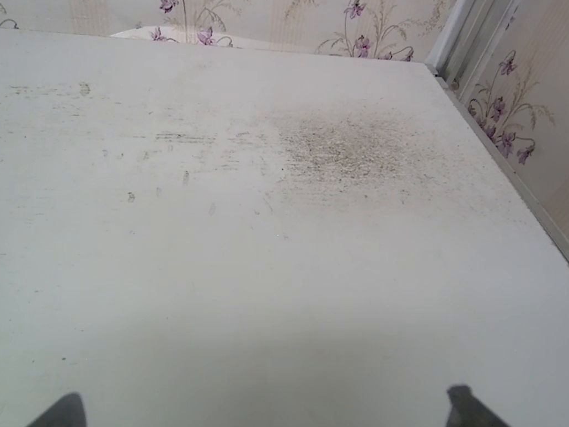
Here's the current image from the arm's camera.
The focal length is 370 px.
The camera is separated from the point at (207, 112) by 12in.
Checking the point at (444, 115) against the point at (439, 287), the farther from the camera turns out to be the point at (444, 115).
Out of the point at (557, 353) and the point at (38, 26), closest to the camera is the point at (557, 353).
